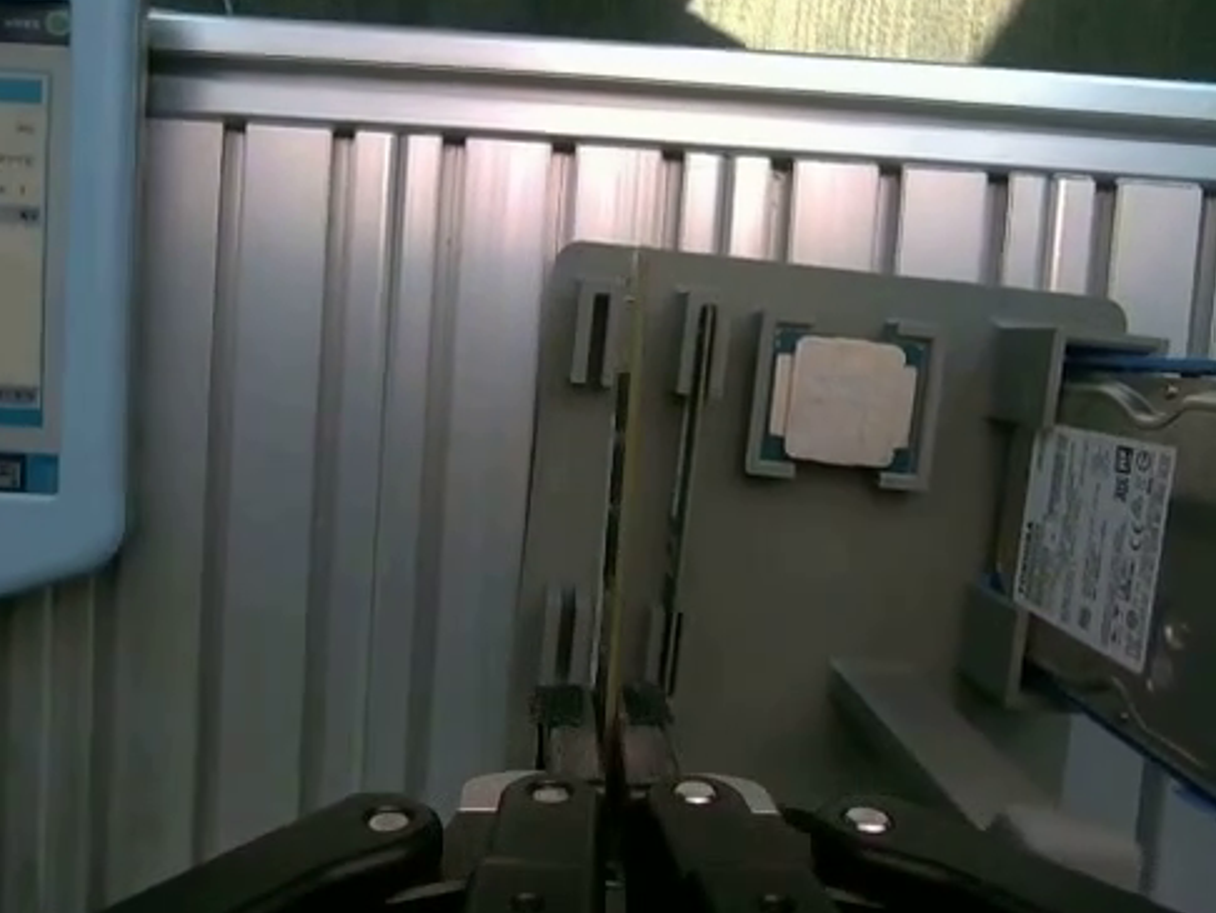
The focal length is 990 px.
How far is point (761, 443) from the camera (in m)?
0.344
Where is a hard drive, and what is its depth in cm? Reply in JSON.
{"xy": [1214, 671], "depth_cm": 23.6}
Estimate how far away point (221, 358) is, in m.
0.362
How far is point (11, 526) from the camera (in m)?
0.325
